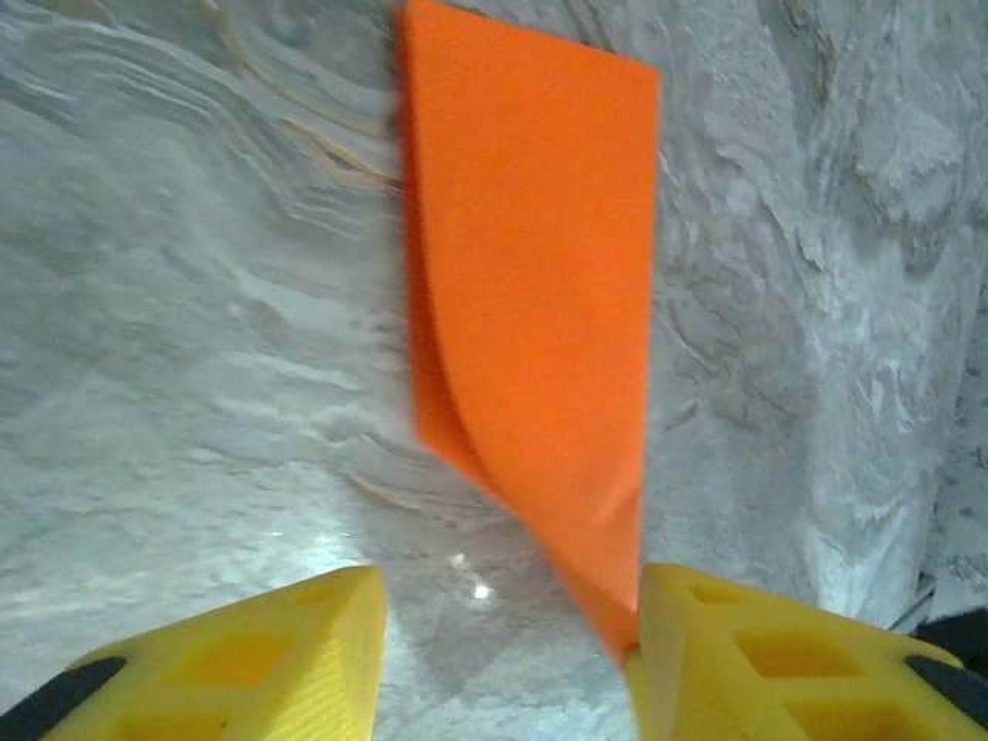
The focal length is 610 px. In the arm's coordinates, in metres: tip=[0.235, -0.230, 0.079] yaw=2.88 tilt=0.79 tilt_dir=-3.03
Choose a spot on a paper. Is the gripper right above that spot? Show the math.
Paper: at (533, 309)
Going straight down, the gripper lands at: (316, 485)
Offset right in the image ≈ 0.067 m
Offset up in the image ≈ 0.037 m
Image right, in the arm's axes = (cos(yaw), sin(yaw)) = (cos(2.88), sin(2.88)) = (-0.966, 0.259)
Image up, in the arm's axes = (-sin(yaw), cos(yaw)) = (-0.259, -0.966)
Move = offset right × image right + offset up × image up = 0.067 × (-0.966, 0.259) + 0.037 × (-0.259, -0.966) = (-0.074, -0.018) m
Goal = tip + move = (0.235, -0.230) + (-0.074, -0.018) = (0.161, -0.248) m
Distance to move = √((-0.074)² + (-0.018)²) = 0.076 m
Lined up (within 0.02 m)? 0.076 ≥ 0.02, so no
